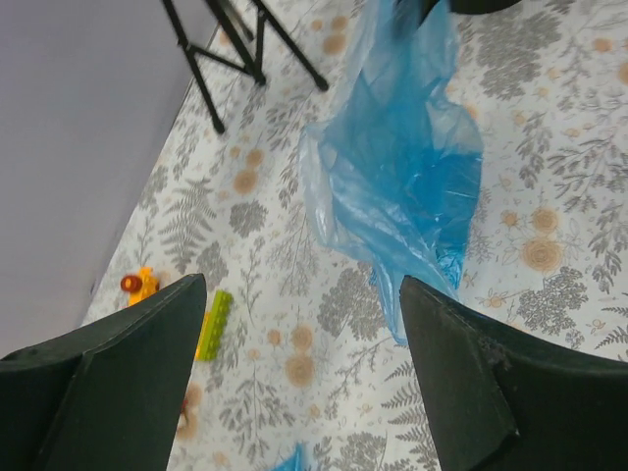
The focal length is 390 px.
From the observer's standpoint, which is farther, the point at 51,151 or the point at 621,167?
the point at 51,151

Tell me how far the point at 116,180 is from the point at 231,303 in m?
0.280

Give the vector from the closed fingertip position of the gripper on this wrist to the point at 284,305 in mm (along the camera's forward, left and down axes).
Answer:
(377, 29, 73)

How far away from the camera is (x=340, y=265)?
0.518 m

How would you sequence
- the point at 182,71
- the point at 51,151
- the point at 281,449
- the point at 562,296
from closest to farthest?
the point at 562,296 < the point at 281,449 < the point at 51,151 < the point at 182,71

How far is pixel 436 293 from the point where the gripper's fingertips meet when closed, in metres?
0.051

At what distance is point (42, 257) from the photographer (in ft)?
1.769

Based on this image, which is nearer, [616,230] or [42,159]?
[616,230]

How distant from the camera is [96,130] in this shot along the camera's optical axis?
56.2 centimetres

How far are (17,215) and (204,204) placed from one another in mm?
244

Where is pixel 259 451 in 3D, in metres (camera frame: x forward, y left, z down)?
(0.487, 0.060, 0.271)

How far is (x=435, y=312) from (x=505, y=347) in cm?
3.2

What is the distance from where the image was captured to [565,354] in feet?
0.251

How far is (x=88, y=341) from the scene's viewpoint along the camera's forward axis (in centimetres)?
8.1

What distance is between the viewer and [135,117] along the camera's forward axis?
0.617m

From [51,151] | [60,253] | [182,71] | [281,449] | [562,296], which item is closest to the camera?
[562,296]

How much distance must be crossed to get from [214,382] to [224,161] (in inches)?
13.12

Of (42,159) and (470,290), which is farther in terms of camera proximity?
(42,159)

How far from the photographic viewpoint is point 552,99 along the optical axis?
0.492 metres

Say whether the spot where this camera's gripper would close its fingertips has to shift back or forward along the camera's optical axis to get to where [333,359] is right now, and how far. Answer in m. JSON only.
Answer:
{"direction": "forward", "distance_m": 0.340}

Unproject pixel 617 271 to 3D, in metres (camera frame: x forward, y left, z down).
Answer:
(0.424, -0.347, 0.036)

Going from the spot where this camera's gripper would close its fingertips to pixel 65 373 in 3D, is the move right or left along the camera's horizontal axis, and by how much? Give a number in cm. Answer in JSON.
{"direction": "left", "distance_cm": 3.9}

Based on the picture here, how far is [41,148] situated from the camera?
0.500m

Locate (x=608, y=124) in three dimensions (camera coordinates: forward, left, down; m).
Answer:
(0.465, -0.370, -0.141)

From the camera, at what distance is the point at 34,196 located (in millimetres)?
508

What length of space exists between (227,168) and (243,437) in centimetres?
39.0

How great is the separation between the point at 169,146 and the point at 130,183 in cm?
9.0
